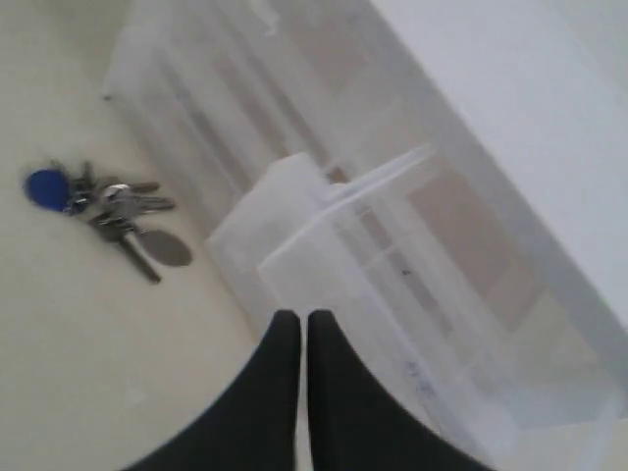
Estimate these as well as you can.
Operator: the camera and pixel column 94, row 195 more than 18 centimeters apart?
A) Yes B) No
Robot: A
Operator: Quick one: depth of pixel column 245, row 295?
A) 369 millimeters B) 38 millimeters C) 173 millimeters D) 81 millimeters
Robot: A
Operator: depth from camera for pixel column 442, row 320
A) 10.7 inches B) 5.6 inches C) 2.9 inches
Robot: A
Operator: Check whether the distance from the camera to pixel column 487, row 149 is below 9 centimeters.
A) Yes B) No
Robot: B
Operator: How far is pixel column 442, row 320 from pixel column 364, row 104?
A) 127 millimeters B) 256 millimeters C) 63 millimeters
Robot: A
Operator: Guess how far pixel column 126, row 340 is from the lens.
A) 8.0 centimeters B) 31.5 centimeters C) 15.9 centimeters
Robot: B
